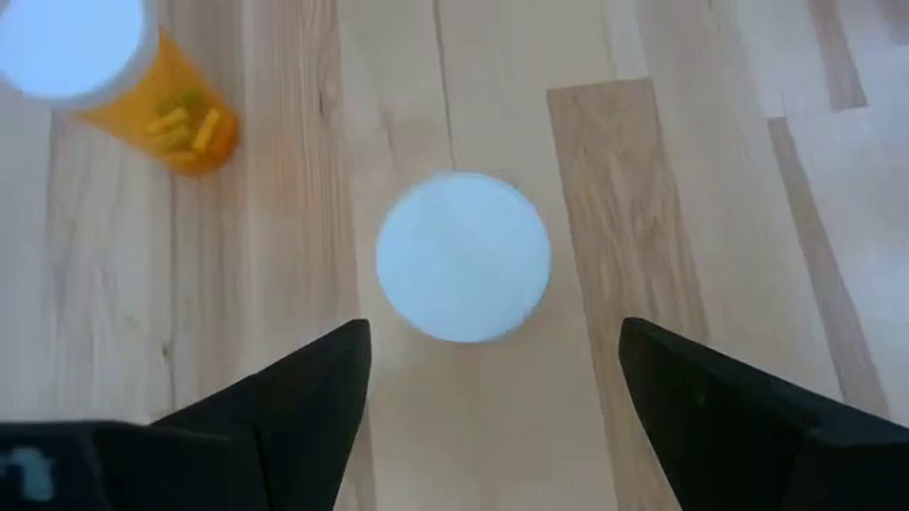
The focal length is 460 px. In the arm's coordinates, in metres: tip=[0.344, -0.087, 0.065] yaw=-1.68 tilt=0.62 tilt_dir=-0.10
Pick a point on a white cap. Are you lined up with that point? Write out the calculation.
White cap: pixel (462, 249)
Spot straight below the gripper: (499, 341)
Gap right in the picture ~ -0.009 m
Gap up in the picture ~ 0.023 m
Picture right, in the arm's axes = (cos(yaw), sin(yaw)) = (cos(-1.68), sin(-1.68)) = (-0.109, -0.994)
Picture up, in the arm's axes = (-sin(yaw), cos(yaw)) = (0.994, -0.109)
Move = gap right * picture right + gap up * picture up = -0.009 * (-0.109, -0.994) + 0.023 * (0.994, -0.109) = (0.024, 0.006) m
Target = tip + move = (0.344, -0.087) + (0.024, 0.006) = (0.368, -0.081) m
Length of the move = sqrt(0.024**2 + 0.006**2) = 0.025 m
Lined up (within 0.02 m)? 0.025 >= 0.02, so no
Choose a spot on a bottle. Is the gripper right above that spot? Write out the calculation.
Bottle: pixel (93, 61)
Spot straight below the gripper: (499, 341)
Gap right in the picture ~ -0.116 m
Gap up in the picture ~ 0.081 m
Picture right, in the arm's axes = (cos(yaw), sin(yaw)) = (cos(-1.68), sin(-1.68)) = (-0.109, -0.994)
Picture up, in the arm's axes = (-sin(yaw), cos(yaw)) = (0.994, -0.109)
Move = gap right * picture right + gap up * picture up = -0.116 * (-0.109, -0.994) + 0.081 * (0.994, -0.109) = (0.093, 0.106) m
Target = tip + move = (0.344, -0.087) + (0.093, 0.106) = (0.437, 0.019) m
Length of the move = sqrt(0.093**2 + 0.106**2) = 0.141 m
Lined up (within 0.02 m)? 0.141 >= 0.02, so no
